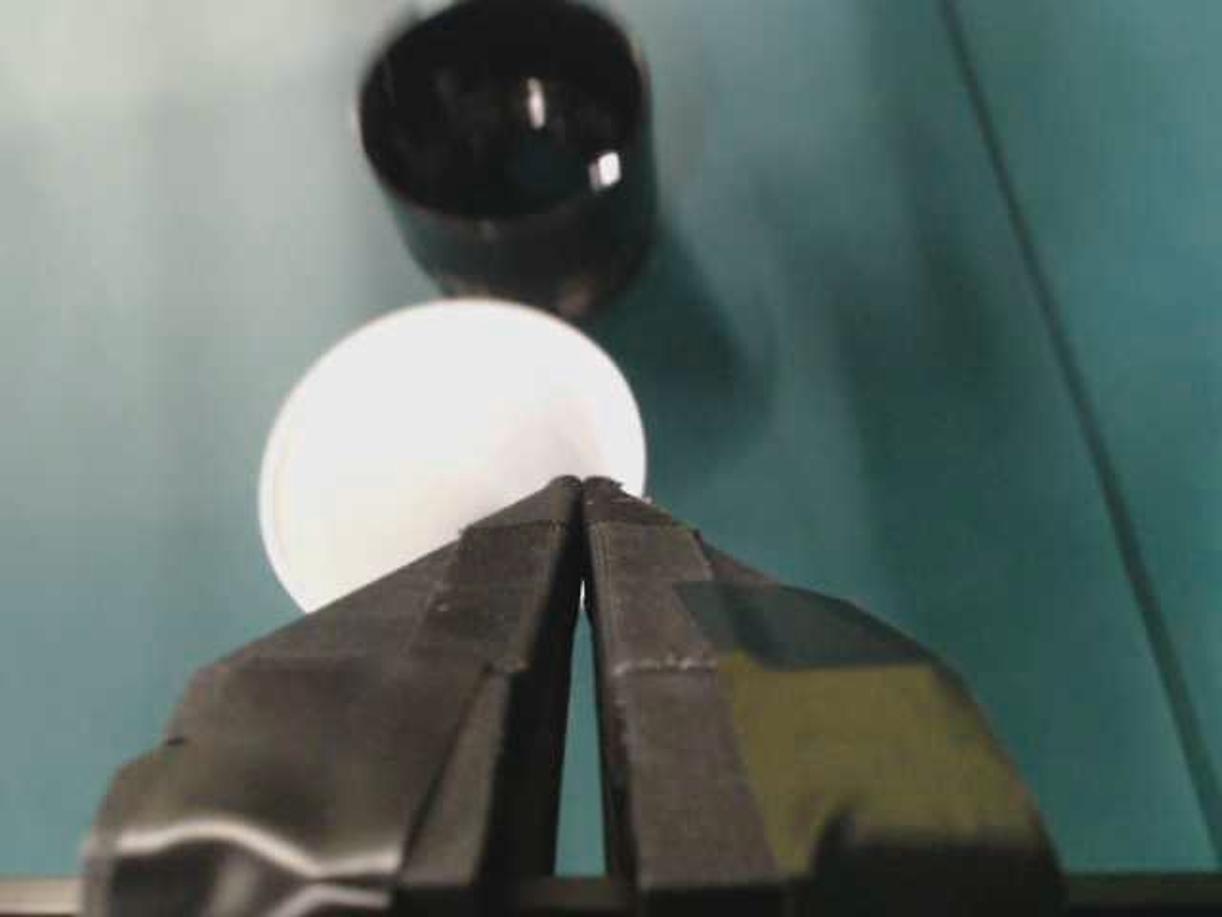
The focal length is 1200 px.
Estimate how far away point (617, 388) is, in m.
0.256
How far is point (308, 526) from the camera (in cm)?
27.0
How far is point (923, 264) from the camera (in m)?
0.341
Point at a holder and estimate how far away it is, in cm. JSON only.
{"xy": [506, 155], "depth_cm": 32.7}
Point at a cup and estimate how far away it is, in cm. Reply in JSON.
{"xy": [442, 470], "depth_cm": 29.0}
